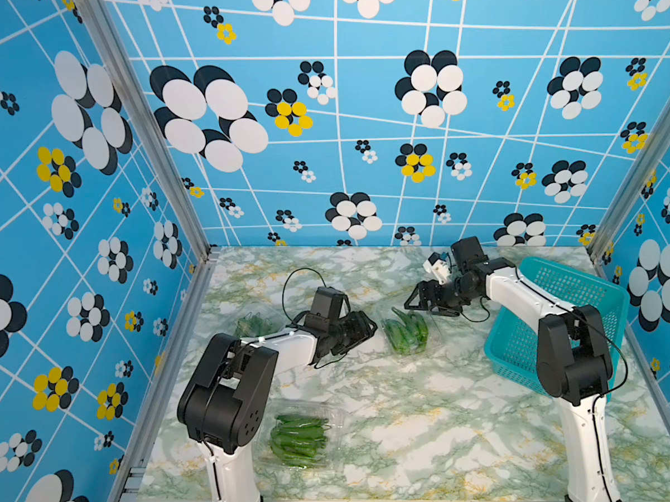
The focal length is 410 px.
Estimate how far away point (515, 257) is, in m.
1.233
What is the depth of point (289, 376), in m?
0.968
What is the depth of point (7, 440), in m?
0.622
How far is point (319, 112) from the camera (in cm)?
94.4
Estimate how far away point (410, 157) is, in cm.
104.0
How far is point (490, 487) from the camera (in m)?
0.818
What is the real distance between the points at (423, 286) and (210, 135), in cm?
64.1
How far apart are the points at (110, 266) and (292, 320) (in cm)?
40.8
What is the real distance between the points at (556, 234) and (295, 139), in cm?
80.0
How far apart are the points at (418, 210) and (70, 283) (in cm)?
82.9
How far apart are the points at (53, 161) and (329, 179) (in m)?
0.588
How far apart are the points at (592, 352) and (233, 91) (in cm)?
87.8
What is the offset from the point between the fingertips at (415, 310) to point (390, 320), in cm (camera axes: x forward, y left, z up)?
2.3, 6.2, -2.7
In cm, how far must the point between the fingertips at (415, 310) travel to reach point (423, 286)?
10.1
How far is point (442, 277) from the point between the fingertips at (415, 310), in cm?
11.2
